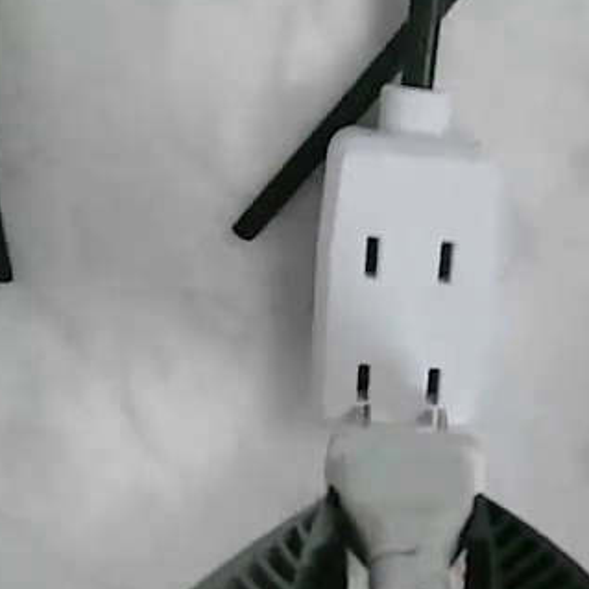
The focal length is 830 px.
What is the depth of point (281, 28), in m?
0.141
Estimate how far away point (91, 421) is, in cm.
16.6
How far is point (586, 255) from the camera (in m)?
0.156
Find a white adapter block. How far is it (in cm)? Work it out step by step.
Pixel: (405, 305)
Edge pixels: (318, 249), (496, 260)
Size in pixels = sqrt((496 - 318)**2 + (260 - 249)**2) = 178 px
True size ~ 3.0 cm
Depth = focal length * true size / size in pixels = 830 * 3.0 / 178 = 14.0 cm
